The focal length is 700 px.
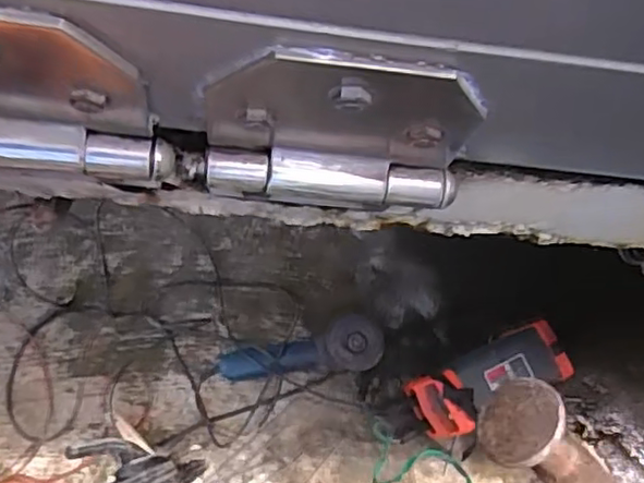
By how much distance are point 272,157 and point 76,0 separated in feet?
0.347

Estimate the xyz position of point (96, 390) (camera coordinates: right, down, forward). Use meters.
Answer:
(-0.412, 0.273, 1.283)

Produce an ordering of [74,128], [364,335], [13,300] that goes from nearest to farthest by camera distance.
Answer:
[74,128] < [364,335] < [13,300]

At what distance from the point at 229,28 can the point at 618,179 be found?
7.61 inches

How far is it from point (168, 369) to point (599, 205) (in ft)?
3.460

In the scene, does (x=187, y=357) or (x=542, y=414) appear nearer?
(x=542, y=414)

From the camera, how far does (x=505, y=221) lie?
0.366m

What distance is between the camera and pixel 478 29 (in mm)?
207

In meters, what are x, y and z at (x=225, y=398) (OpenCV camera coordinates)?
(-0.174, 0.281, 1.255)

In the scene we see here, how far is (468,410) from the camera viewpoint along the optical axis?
1114 millimetres

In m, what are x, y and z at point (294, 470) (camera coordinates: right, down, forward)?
(-0.047, 0.399, 1.218)

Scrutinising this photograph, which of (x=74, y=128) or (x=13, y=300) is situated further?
(x=13, y=300)

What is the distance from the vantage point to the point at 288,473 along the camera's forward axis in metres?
1.217

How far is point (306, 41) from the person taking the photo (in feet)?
0.698

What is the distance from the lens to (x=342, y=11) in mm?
202

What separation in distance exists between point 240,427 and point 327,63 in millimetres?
1090

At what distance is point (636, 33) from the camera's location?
0.206 metres

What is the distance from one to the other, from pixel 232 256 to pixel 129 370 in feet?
0.914

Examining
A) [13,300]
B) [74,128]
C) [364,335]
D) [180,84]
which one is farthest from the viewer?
[13,300]

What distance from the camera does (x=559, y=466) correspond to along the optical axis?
31.1 centimetres

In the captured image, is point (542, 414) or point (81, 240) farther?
point (81, 240)

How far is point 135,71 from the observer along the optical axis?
0.237 m

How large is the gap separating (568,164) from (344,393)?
39.34 inches
